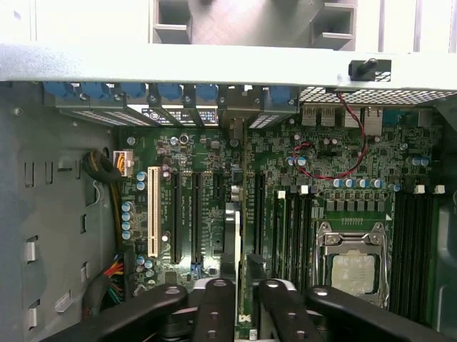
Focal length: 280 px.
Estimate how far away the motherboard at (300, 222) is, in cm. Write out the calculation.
True size ≈ 27.5 cm
Edges: (123, 239), (397, 213)
Apparent size = √((397 − 123)² + (239 − 213)²) = 275 px
Depth = focal length × true size ÷ apparent size = 280 × 27.5 ÷ 275 = 28.0 cm
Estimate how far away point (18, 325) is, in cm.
14.8
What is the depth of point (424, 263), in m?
0.285
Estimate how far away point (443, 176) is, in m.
0.279
